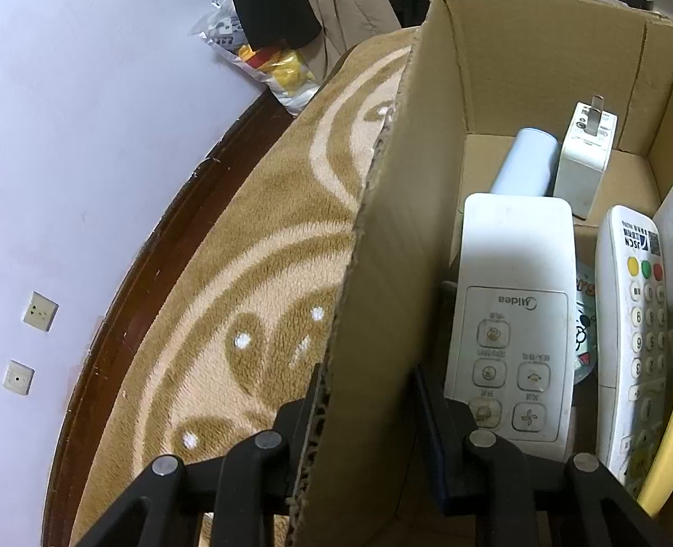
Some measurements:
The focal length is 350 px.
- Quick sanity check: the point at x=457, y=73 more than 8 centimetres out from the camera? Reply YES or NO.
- YES
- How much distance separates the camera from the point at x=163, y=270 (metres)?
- 0.975 metres
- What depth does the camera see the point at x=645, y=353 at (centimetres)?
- 8.5 centimetres
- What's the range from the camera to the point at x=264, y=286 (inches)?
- 9.1 inches
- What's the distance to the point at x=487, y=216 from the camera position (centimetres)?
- 13.3 centimetres
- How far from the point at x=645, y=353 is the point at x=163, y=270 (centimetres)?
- 109.9 centimetres
